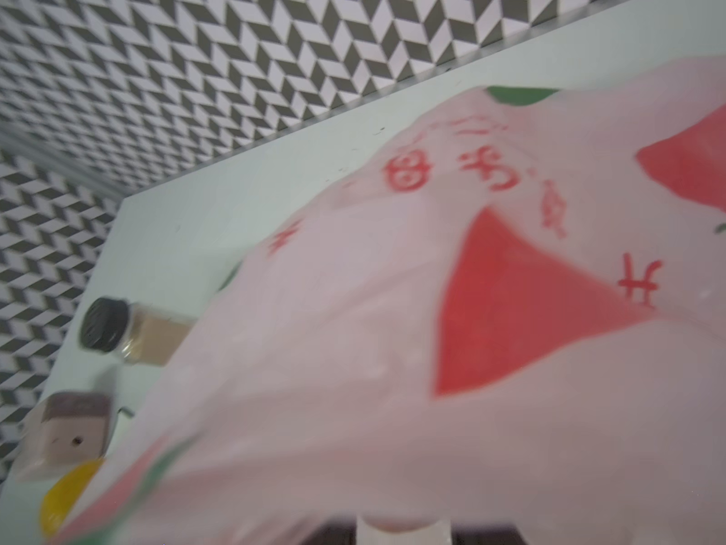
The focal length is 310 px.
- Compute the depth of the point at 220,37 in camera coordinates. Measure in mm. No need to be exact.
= 336
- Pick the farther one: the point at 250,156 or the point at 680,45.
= point at 250,156
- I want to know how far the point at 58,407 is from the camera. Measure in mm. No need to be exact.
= 370
